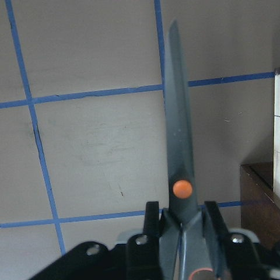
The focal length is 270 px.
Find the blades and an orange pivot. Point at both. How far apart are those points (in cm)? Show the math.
Blades: at (177, 117), depth ≈ 13.1 cm
Orange pivot: at (182, 188), depth ≈ 14.1 cm
Offset across the image ≈ 3.7 cm
Depth offset = 14.1 − 13.1 = 1.0 cm
Total distance = √(offset across the image² + depth offset²) = √(3.7² + 1.0²) = 3.8 cm
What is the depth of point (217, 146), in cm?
49.8
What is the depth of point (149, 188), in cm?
51.8
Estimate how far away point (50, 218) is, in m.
0.534
